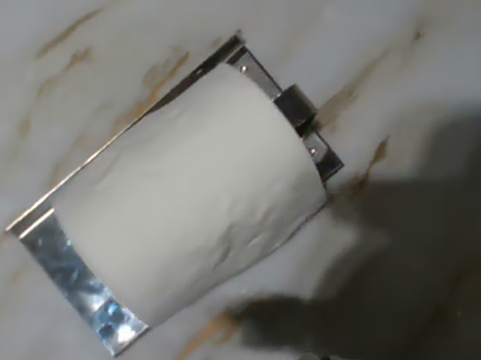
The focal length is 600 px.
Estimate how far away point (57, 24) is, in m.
0.368
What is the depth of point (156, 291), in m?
0.270
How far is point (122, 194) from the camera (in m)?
0.263
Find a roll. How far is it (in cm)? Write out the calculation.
Pixel: (198, 186)
Edges: (93, 271), (288, 124)
Size in the image = sqrt((288 - 93)^2 + (271 - 124)^2) = 244 px
Physical size ≈ 10.6 cm
Depth = focal length * physical size / size in the image = 600 * 10.6 / 244 = 26.1 cm
